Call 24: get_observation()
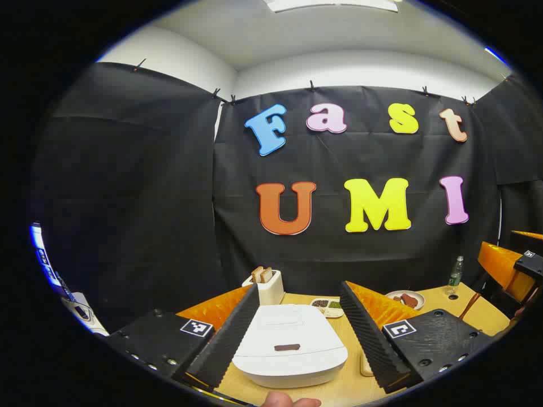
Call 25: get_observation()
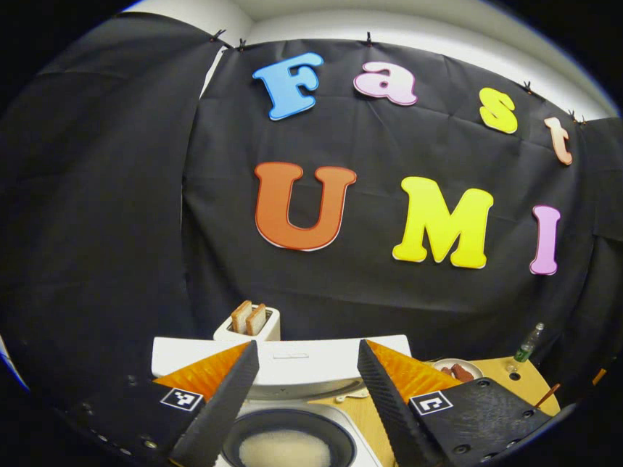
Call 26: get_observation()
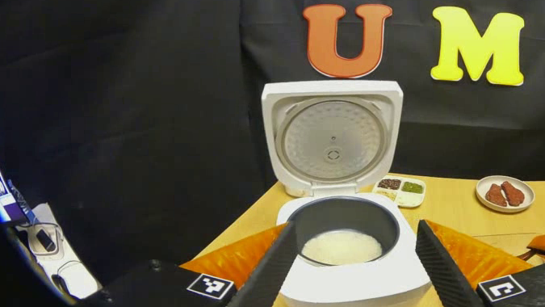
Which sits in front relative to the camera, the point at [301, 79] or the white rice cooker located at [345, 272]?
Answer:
The white rice cooker located at [345, 272]
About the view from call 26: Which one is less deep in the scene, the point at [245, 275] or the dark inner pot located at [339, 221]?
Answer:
The point at [245, 275]
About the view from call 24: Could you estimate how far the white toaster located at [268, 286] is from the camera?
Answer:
23.4 inches
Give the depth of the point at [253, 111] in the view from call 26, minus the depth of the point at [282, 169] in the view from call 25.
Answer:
12.0 inches
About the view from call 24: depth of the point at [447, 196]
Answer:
22.4 inches
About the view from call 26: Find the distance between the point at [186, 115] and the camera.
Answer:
30.9 inches
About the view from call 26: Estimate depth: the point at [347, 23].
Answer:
28.7 inches
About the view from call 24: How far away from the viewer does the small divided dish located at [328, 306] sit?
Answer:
23.4 inches
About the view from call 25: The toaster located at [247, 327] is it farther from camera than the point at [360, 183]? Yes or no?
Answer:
No
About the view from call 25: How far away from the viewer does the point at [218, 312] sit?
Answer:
28.8 inches
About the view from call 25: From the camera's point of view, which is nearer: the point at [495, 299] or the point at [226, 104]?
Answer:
The point at [495, 299]
